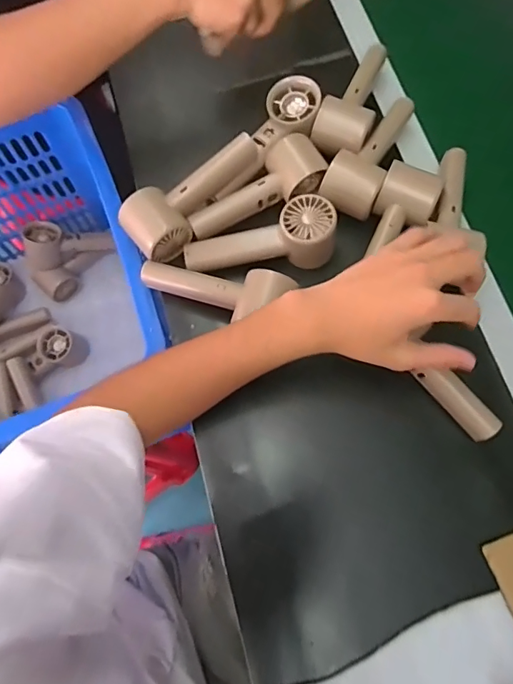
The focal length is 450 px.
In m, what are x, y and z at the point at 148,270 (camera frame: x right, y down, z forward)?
(-0.110, -0.072, 0.460)

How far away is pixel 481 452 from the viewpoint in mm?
445

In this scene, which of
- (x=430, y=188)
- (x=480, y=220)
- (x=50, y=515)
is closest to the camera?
(x=50, y=515)

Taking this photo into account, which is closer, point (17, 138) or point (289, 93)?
point (289, 93)

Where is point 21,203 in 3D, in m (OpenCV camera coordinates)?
(-0.355, -0.210, 0.688)

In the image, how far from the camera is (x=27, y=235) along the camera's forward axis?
0.711 m

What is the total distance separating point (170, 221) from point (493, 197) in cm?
46.7

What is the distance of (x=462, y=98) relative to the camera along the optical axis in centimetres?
64.6

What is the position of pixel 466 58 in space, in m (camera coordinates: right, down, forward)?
(0.297, -0.403, 0.644)

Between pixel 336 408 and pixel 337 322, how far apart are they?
24.3cm

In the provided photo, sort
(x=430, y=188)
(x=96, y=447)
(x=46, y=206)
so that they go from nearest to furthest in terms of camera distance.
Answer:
(x=96, y=447) < (x=430, y=188) < (x=46, y=206)

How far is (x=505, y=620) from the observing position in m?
0.379

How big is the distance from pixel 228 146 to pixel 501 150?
414 mm

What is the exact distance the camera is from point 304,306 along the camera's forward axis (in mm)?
351

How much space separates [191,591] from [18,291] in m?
0.568

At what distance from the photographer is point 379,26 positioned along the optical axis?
0.659 meters

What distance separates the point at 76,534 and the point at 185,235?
1.068 ft

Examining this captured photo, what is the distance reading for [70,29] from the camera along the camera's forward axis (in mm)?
438

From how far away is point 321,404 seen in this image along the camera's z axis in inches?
22.59

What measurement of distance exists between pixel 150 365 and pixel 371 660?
1.016 ft

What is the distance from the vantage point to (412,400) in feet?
1.680

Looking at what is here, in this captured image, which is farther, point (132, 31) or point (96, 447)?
point (132, 31)

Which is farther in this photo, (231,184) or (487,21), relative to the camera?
(487,21)
